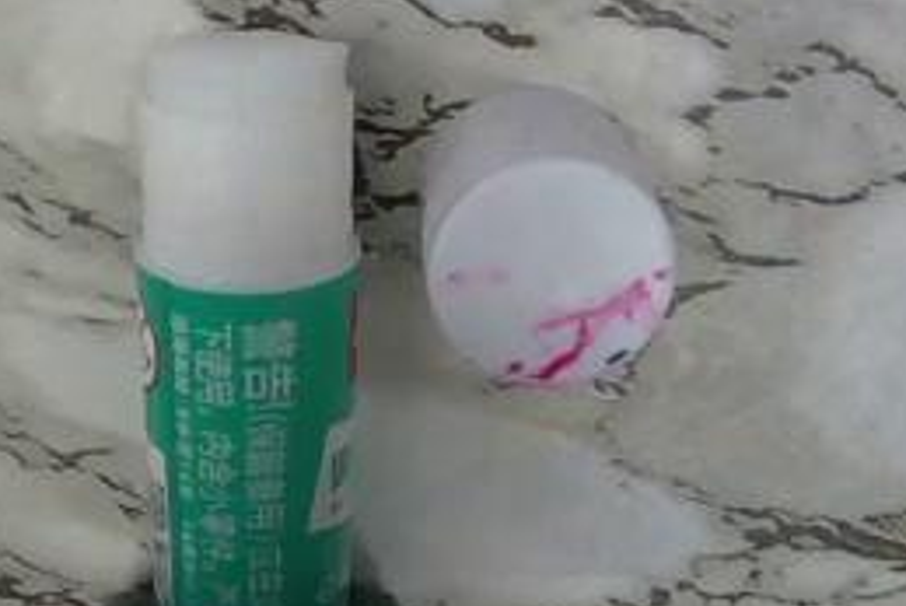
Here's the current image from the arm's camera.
**Question:** will need to grip the white cap at pixel (543, 222), how wide is it
Round it.
**Answer:** 0.02 meters

**Question:** Calculate the distance from the glue stick at pixel (250, 257) to the white cap at pixel (543, 222).
a: 0.05 meters b: 0.02 meters
**Answer:** b

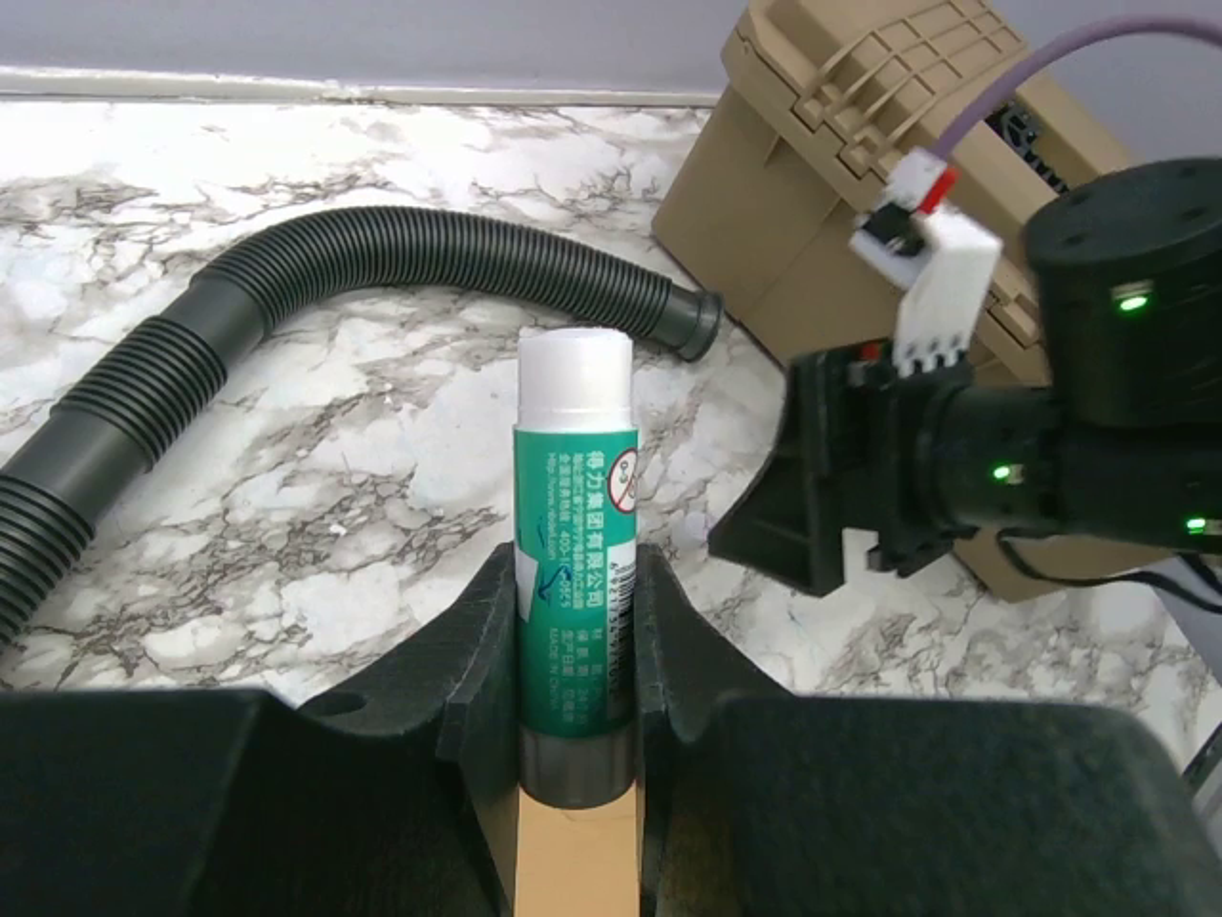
**Question:** Calculate the distance from the glue stick at pixel (575, 438) to the white cap at pixel (575, 371). Round it.
**Answer:** 0.01 meters

